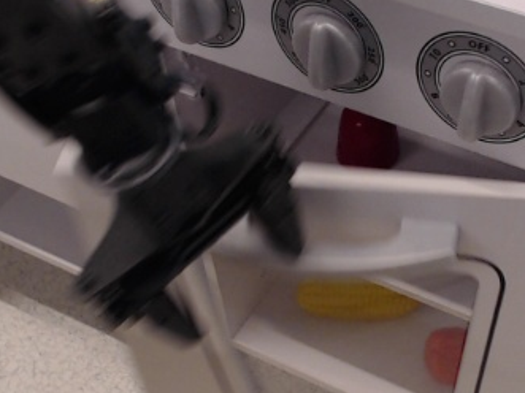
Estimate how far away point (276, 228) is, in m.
0.430
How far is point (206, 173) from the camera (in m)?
0.406
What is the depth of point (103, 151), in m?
0.348
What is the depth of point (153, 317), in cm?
40.4
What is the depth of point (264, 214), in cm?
42.6
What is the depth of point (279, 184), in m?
0.415
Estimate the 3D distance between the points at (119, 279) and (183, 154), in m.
0.060
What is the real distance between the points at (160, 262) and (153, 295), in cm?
1.7
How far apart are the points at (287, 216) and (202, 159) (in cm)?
4.7
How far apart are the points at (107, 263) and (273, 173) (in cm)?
7.9
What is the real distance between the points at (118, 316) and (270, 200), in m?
0.080
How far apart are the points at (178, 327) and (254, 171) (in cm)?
7.6
